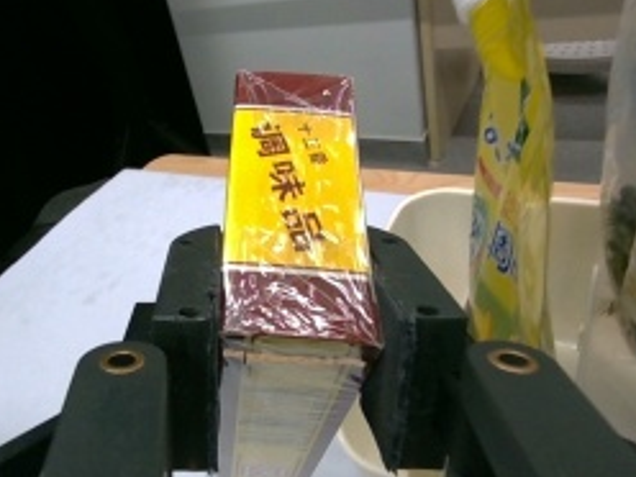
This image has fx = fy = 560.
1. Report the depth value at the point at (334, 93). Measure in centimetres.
Around 11.4cm.
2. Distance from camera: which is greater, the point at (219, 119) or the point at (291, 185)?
The point at (219, 119) sits farther back.
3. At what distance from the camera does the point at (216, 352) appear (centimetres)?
Maybe 7.8cm.
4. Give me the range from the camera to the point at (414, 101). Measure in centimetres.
That's 151.2cm.
